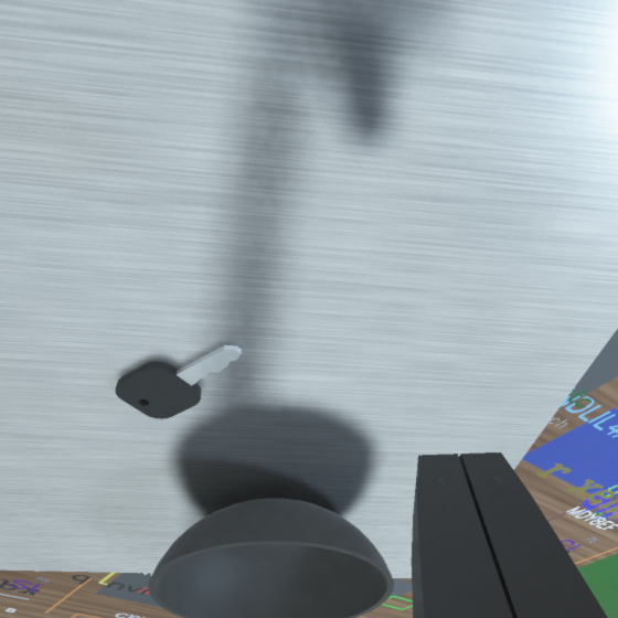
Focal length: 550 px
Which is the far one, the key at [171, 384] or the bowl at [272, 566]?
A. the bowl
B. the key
A. the bowl
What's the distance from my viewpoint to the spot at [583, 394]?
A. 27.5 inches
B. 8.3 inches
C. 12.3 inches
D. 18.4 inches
B. 8.3 inches
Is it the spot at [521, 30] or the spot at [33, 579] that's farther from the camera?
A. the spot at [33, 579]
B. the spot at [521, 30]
A. the spot at [33, 579]
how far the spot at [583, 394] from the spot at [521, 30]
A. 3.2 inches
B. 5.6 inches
B. 5.6 inches
